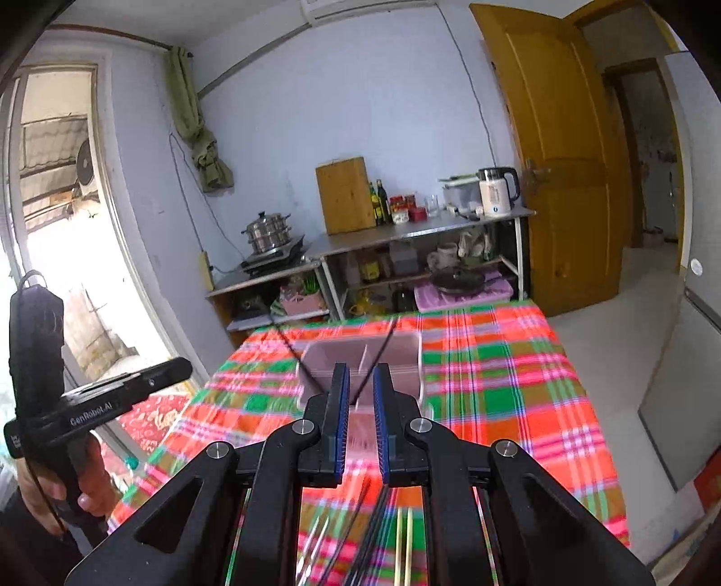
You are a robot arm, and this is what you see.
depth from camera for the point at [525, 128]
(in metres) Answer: 1.024
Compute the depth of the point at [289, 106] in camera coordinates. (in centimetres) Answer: 140.1
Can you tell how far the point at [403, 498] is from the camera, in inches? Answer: 10.4
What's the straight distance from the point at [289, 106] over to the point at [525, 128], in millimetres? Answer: 1393
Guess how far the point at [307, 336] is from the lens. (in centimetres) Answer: 68.4
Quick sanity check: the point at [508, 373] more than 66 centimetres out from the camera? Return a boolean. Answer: False
